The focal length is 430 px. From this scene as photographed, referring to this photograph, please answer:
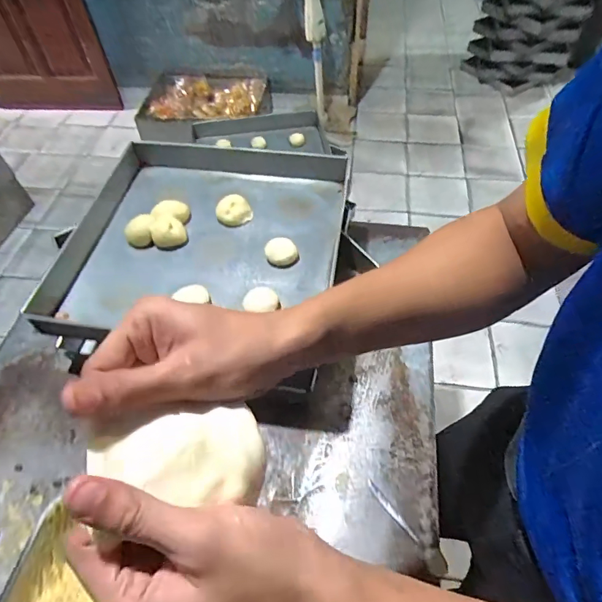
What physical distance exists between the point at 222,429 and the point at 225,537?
59 mm

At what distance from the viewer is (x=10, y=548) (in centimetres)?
63.4

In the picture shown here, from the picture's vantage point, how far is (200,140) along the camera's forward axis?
162.5 centimetres

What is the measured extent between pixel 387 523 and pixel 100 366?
527 mm

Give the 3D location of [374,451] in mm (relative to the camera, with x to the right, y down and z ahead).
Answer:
(117, 240, 683)

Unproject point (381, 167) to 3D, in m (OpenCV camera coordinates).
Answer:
(0.460, -0.766, 2.464)

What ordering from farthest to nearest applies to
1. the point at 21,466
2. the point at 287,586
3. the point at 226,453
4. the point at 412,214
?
the point at 412,214, the point at 21,466, the point at 226,453, the point at 287,586

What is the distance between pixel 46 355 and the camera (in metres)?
0.816

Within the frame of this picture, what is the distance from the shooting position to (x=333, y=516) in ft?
2.049

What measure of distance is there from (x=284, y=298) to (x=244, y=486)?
50.5cm

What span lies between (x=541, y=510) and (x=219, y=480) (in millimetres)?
284

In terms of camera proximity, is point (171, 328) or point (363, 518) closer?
point (171, 328)

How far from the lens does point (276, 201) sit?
34.49 inches

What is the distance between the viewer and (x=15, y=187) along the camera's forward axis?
2.204 metres

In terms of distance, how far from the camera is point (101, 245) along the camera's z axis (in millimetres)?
777

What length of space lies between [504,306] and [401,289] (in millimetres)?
103

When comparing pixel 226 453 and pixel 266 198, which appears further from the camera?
pixel 266 198

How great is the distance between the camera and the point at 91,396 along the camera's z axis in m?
0.212

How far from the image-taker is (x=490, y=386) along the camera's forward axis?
53.77 inches

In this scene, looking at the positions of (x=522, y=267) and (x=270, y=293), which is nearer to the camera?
(x=522, y=267)

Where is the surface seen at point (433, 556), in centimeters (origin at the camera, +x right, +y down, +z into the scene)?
(18.0, 34.9, 58.4)

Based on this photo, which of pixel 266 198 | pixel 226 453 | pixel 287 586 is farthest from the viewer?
pixel 266 198

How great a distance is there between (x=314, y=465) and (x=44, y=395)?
506mm
